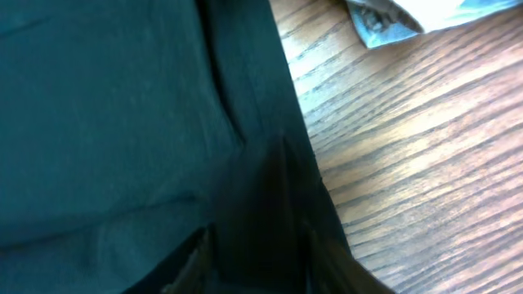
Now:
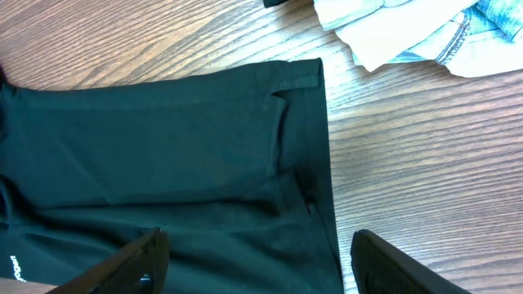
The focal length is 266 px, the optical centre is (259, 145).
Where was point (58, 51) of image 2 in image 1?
out of view
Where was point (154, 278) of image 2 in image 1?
on the gripper
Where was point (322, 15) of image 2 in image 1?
out of view
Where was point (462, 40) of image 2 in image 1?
out of view
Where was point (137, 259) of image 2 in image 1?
on the gripper
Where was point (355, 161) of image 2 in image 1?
[416, 229]
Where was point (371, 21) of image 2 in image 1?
out of view
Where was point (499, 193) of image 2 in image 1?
out of view
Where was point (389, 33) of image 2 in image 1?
out of view
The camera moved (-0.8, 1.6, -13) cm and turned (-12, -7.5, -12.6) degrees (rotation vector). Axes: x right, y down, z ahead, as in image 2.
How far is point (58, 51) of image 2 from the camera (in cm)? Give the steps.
Same point in image 1: out of view, so can't triangulate
Estimated depth ≈ 31.5 cm
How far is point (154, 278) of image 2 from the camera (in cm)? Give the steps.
Same point in image 1: it moves with the camera, so can't triangulate
Estimated depth ≈ 8.4 cm
